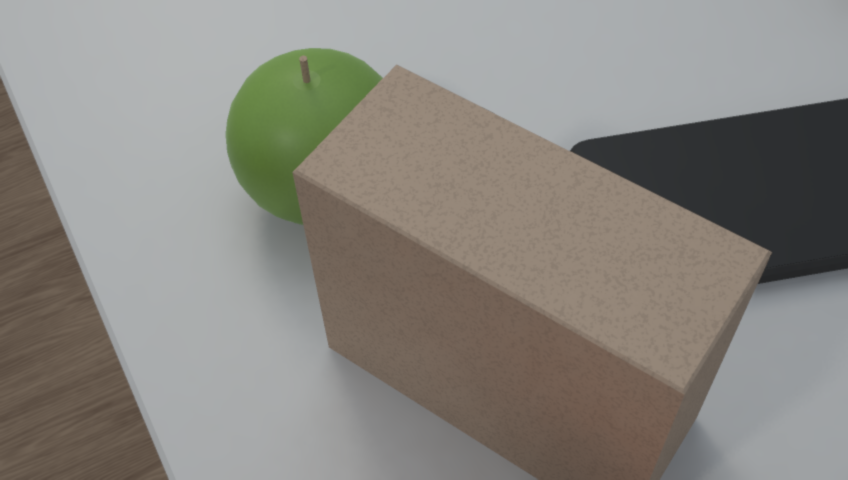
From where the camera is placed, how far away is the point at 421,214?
262 millimetres

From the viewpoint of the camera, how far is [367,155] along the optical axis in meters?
0.273

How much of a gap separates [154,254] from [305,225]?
10.5cm

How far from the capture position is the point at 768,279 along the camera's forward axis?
1.174 ft

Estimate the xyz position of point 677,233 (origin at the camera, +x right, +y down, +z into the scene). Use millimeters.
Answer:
(62, -2, 257)

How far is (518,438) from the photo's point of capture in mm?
308

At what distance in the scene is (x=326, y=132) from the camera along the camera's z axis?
336 millimetres

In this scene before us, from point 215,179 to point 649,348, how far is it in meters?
0.206

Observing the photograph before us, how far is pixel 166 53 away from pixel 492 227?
22.3cm

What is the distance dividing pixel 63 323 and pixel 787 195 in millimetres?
1257

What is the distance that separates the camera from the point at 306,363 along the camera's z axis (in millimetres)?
348

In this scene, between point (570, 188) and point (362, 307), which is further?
point (362, 307)

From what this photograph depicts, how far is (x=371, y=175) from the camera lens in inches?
10.61

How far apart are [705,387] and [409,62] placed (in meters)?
0.194

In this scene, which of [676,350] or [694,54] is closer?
[676,350]

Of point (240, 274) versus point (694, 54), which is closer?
point (240, 274)

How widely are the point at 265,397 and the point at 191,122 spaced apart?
4.91 inches

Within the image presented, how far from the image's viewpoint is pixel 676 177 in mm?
377

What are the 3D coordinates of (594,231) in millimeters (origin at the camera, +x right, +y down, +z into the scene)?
(42, -2, 258)

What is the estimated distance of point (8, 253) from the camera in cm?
152.1

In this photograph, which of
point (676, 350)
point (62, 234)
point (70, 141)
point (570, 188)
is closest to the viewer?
point (676, 350)

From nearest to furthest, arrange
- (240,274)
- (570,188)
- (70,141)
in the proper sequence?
(570,188) < (240,274) < (70,141)

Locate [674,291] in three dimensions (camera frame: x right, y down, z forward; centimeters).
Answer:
(5.9, 1.2, 24.8)
